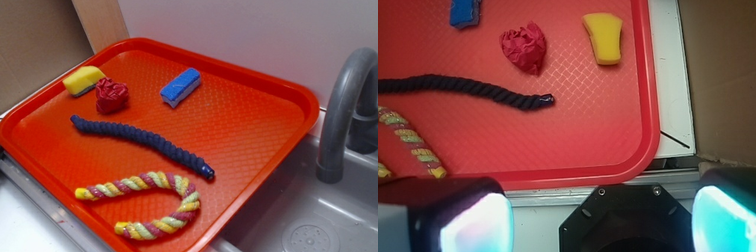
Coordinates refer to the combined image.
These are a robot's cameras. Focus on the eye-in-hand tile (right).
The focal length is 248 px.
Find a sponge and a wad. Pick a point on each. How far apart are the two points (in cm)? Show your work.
Sponge: pixel (603, 37), depth ≈ 29.3 cm
Wad: pixel (524, 46), depth ≈ 28.4 cm
Offset across the image ≈ 9.3 cm
Depth offset = 29.3 − 28.4 = 0.9 cm
Distance = √(offset across the image² + depth offset²) = √(9.3² + 0.9²) = 9.3 cm
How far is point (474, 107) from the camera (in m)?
0.305
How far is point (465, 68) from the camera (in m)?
0.310
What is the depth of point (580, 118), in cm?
30.3
